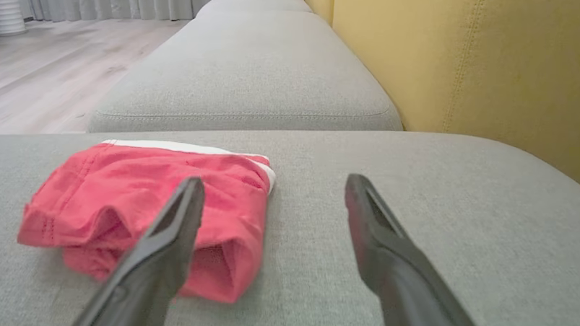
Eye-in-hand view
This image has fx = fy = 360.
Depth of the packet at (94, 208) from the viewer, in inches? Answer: approx. 8.2 inches
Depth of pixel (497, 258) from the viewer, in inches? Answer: approx. 10.3 inches
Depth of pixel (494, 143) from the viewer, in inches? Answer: approx. 18.4 inches
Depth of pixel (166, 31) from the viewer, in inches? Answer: approx. 114.8 inches
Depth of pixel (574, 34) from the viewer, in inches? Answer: approx. 19.3 inches
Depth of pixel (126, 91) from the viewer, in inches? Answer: approx. 24.6 inches
